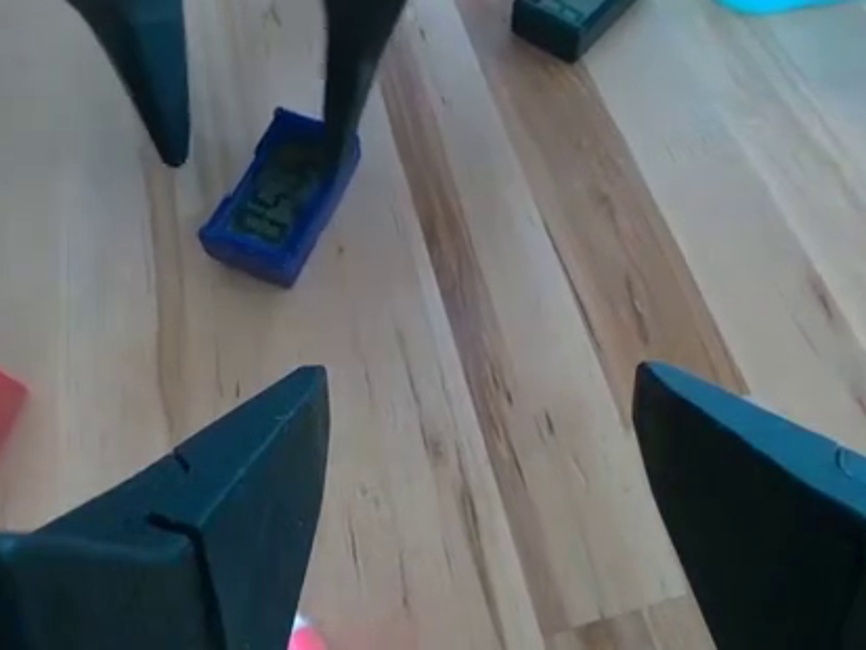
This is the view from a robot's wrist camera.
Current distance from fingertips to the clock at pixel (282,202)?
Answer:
The distance separating the clock at pixel (282,202) from the fingertips is 15.6 cm.
